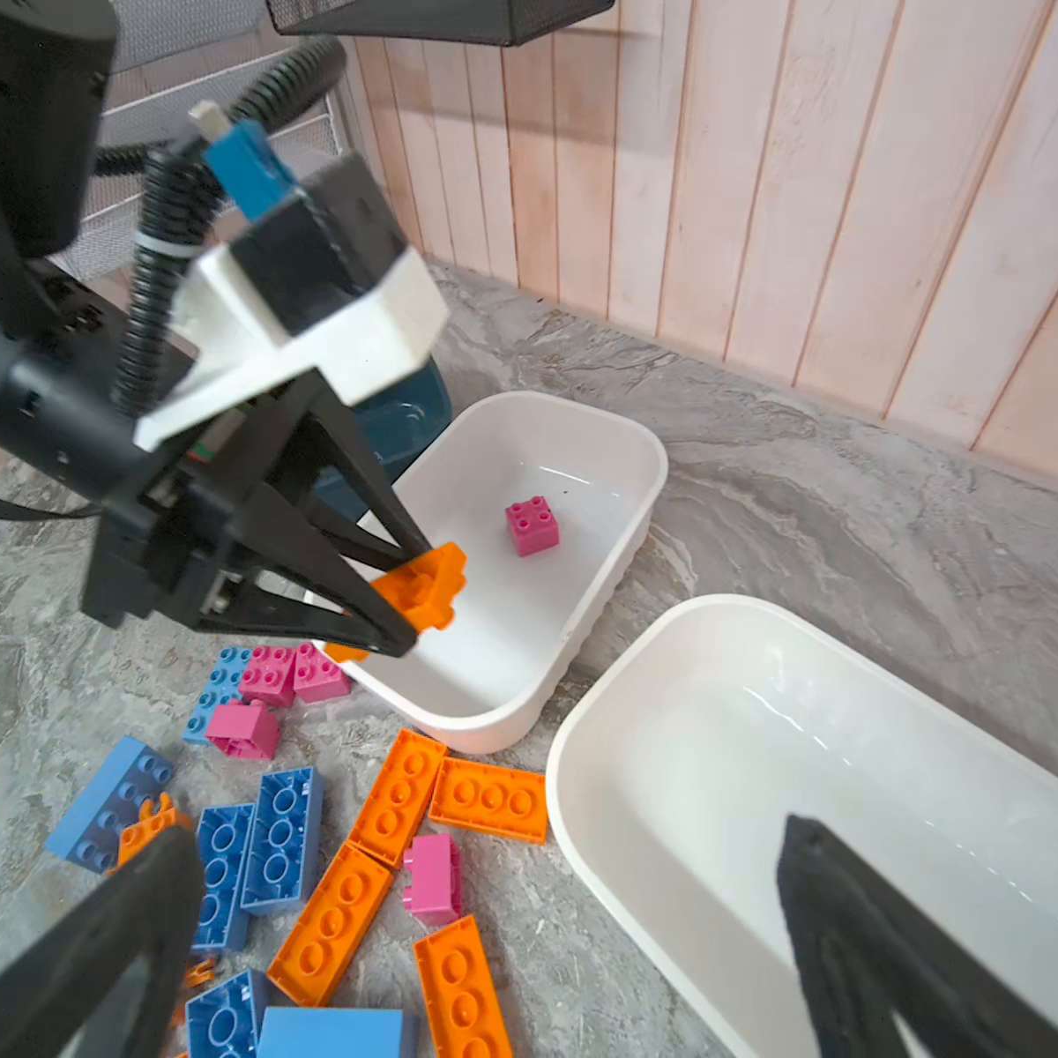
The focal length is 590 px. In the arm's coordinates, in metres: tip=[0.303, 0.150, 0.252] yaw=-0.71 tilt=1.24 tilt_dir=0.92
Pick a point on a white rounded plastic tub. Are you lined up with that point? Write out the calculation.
White rounded plastic tub: at (739, 725)
Spot straight below the gripper: (561, 1027)
Error right in the image ≈ 0.112 m
Error up in the image ≈ 0.121 m
Image right, in the arm's axes = (cos(yaw), sin(yaw)) = (cos(-0.71), sin(-0.71)) = (0.758, -0.652)
Image up, in the arm's axes = (-sin(yaw), cos(yaw)) = (0.652, 0.758)
Move = error right × image right + error up × image up = 0.112 × (0.758, -0.652) + 0.121 × (0.652, 0.758) = (0.164, 0.019) m
New position = tip + move = (0.303, 0.150) + (0.164, 0.019) = (0.467, 0.169) m
Length of the move = √(0.164² + 0.019²) = 0.165 m
Lined up (within 0.02 m)? 0.165 ≥ 0.02, so no
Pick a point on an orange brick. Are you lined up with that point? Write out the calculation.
Orange brick: at (339, 912)
Spot straight below the gripper: (561, 1027)
Error right in the image ≈ -0.108 m
Error up in the image ≈ 0.044 m
Image right, in the arm's axes = (cos(yaw), sin(yaw)) = (cos(-0.71), sin(-0.71)) = (0.758, -0.652)
Image up, in the arm's axes = (-sin(yaw), cos(yaw)) = (0.652, 0.758)
Move = error right × image right + error up × image up = -0.108 × (0.758, -0.652) + 0.044 × (0.652, 0.758) = (-0.053, 0.104) m
New position = tip + move = (0.303, 0.150) + (-0.053, 0.104) = (0.250, 0.254) m
Length of the move = √((-0.053)² + 0.104²) = 0.117 m
Lined up (within 0.02 m)? 0.117 ≥ 0.02, so no
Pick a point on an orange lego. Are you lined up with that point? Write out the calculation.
Orange lego: at (486, 799)
Spot straight below the gripper: (561, 1027)
Error right in the image ≈ -0.033 m
Error up in the image ≈ 0.093 m
Image right, in the arm's axes = (cos(yaw), sin(yaw)) = (cos(-0.71), sin(-0.71)) = (0.758, -0.652)
Image up, in the arm's axes = (-sin(yaw), cos(yaw)) = (0.652, 0.758)
Move = error right × image right + error up × image up = -0.033 × (0.758, -0.652) + 0.093 × (0.652, 0.758) = (0.036, 0.092) m
New position = tip + move = (0.303, 0.150) + (0.036, 0.092) = (0.339, 0.242) m
Length of the move = √(0.036² + 0.092²) = 0.099 m
Lined up (within 0.02 m)? 0.099 ≥ 0.02, so no
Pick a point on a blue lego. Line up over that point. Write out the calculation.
Blue lego: at (133, 777)
Spot straight below the gripper: (561, 1027)
Error right in the image ≈ -0.243 m
Error up in the image ≈ 0.113 m
Image right, in the arm's axes = (cos(yaw), sin(yaw)) = (cos(-0.71), sin(-0.71)) = (0.758, -0.652)
Image up, in the arm's axes = (-sin(yaw), cos(yaw)) = (0.652, 0.758)
Move = error right × image right + error up × image up = -0.243 × (0.758, -0.652) + 0.113 × (0.652, 0.758) = (-0.111, 0.244) m
New position = tip + move = (0.303, 0.150) + (-0.111, 0.244) = (0.192, 0.394) m
Length of the move = √((-0.111)² + 0.244²) = 0.268 m
Already lined up (within 0.02 m)? 0.268 ≥ 0.02, so no
